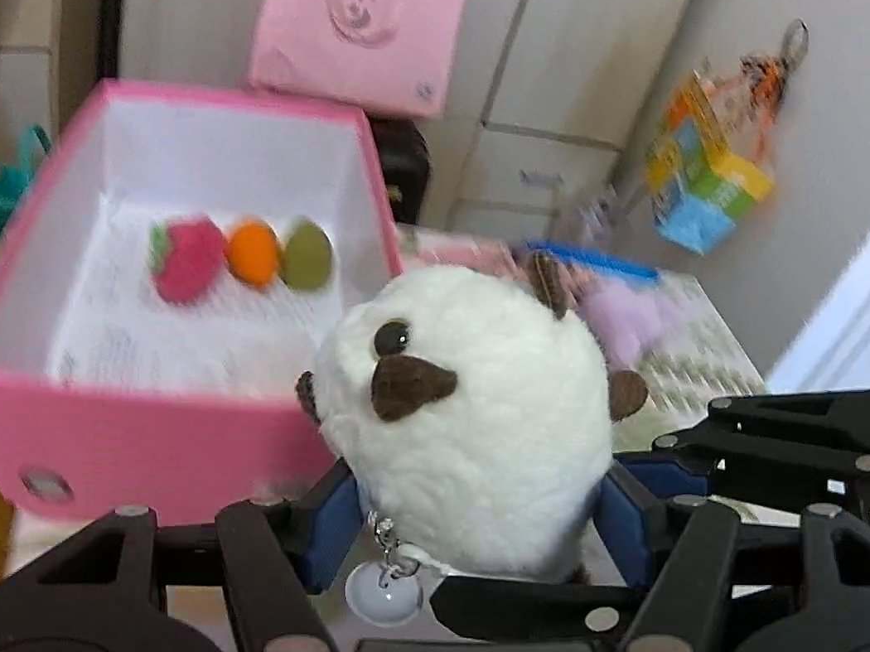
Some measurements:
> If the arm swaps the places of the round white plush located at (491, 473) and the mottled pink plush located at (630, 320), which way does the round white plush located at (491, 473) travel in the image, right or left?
right
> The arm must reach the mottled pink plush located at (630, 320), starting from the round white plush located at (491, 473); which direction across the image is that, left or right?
right
